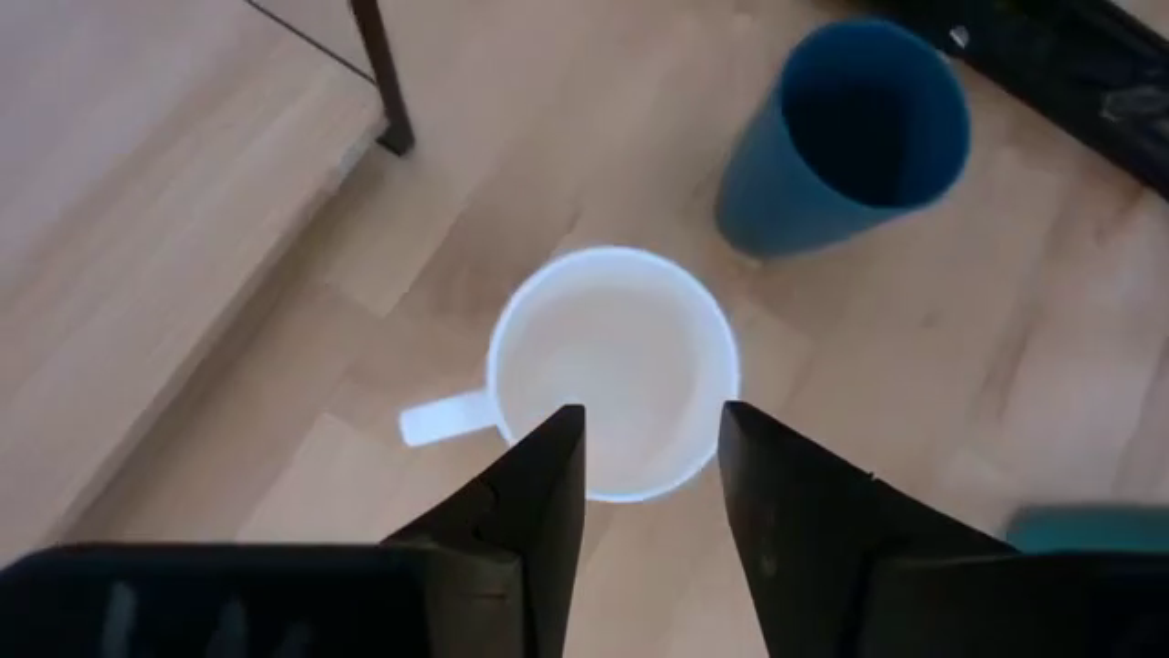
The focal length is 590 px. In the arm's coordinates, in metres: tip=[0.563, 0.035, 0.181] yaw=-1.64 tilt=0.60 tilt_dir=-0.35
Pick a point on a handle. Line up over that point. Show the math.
Handle: pixel (444, 419)
Where the gripper would land: (542, 460)
Error right in the picture ~ -0.042 m
Error up in the picture ~ 0.011 m
Picture right, in the arm's axes = (cos(yaw), sin(yaw)) = (cos(-1.64), sin(-1.64)) = (-0.069, -0.998)
Picture up, in the arm's axes = (-sin(yaw), cos(yaw)) = (0.998, -0.069)
Move = error right * picture right + error up * picture up = -0.042 * (-0.069, -0.998) + 0.011 * (0.998, -0.069) = (0.014, 0.041) m
New position = tip + move = (0.563, 0.035) + (0.014, 0.041) = (0.577, 0.076) m
Distance to move = sqrt(0.014**2 + 0.041**2) = 0.043 m
Lined up already (within 0.02 m)? 0.043 >= 0.02, so no
